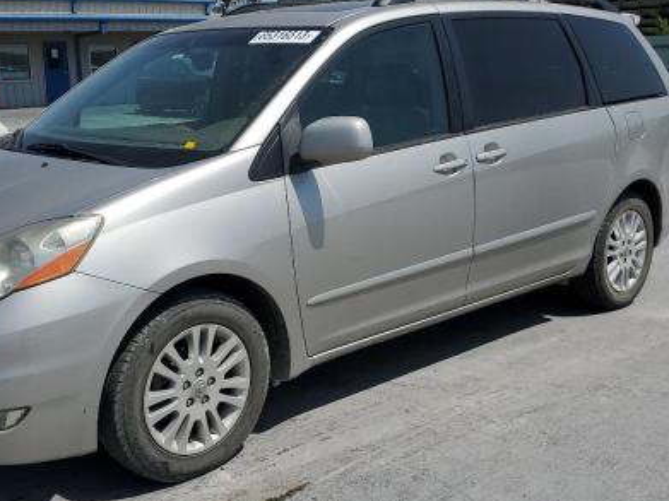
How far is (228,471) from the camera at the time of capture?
11.8 ft

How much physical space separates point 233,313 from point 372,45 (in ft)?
4.81

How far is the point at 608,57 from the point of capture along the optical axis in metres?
5.58

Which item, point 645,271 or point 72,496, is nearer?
point 72,496

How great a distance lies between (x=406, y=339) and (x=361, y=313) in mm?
1210

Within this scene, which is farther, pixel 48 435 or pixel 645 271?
pixel 645 271

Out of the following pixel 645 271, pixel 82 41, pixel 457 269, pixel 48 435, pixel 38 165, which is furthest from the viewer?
pixel 82 41

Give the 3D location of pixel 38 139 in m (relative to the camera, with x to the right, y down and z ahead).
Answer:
(-1.35, -0.51, 4.21)

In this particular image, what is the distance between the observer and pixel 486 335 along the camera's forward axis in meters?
5.31

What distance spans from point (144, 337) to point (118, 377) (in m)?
0.16

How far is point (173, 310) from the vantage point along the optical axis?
3.30m

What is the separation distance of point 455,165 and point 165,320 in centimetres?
171

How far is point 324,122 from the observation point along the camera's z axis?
3.69 meters

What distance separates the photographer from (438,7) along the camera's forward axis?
15.1 ft

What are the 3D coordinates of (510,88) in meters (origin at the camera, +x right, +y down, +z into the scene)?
(0.88, -0.82, 4.81)

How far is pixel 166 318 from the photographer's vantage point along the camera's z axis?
3273 millimetres

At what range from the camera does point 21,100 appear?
30718 millimetres

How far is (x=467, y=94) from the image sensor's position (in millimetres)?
4559

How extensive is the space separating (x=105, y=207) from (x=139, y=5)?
1190 inches

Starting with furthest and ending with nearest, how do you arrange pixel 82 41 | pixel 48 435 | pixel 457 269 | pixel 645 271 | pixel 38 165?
pixel 82 41
pixel 645 271
pixel 457 269
pixel 38 165
pixel 48 435

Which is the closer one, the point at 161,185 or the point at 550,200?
the point at 161,185

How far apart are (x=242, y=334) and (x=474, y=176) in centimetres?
150

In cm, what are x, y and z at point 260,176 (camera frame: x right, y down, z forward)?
(-29, -29, 364)
